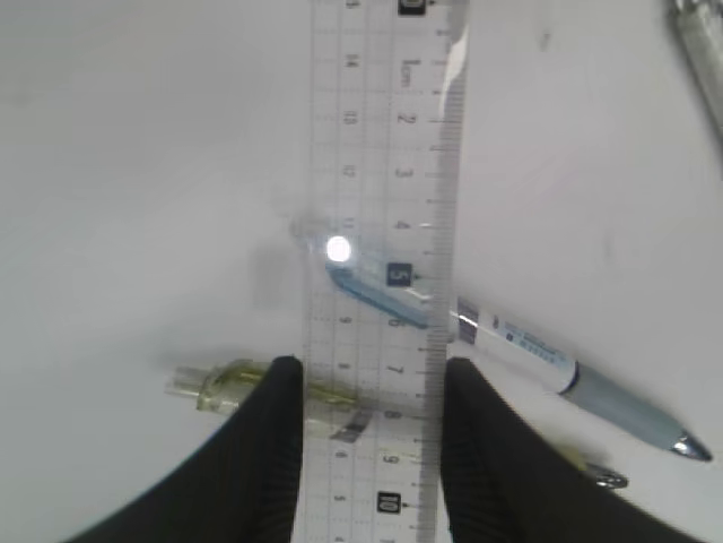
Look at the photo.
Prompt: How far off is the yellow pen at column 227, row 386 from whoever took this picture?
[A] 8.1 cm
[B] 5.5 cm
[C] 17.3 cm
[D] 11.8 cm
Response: C

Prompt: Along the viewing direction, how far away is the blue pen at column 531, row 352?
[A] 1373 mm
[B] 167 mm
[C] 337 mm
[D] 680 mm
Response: B

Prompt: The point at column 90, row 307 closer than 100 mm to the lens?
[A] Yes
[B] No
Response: B

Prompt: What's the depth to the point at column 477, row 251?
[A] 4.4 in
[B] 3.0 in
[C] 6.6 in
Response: C

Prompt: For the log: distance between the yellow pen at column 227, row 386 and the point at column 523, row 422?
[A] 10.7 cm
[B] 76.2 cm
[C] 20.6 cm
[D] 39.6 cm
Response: A

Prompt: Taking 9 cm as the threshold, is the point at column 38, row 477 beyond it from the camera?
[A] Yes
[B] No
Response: A

